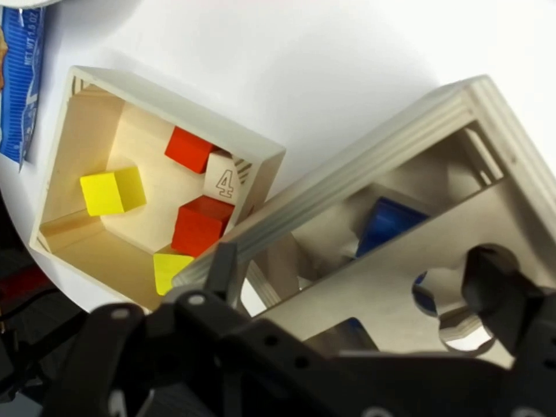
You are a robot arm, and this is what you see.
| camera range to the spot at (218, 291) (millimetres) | 125 |
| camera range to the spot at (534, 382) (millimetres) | 78 |
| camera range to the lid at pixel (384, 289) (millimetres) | 170 |
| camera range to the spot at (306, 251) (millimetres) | 302 |
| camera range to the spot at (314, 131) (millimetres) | 291 |
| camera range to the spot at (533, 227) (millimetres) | 148 |
